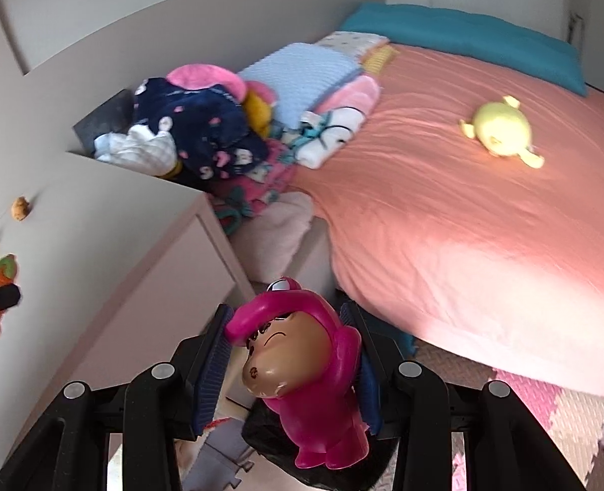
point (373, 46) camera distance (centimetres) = 113.8
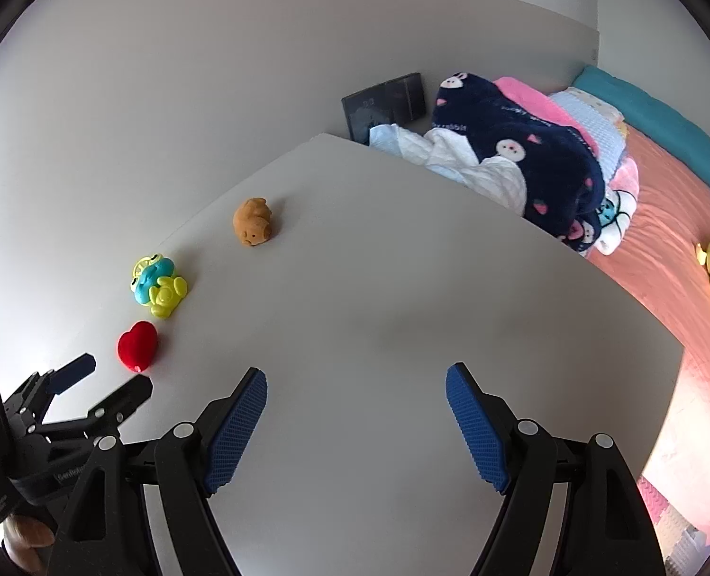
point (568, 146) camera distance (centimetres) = 29.1
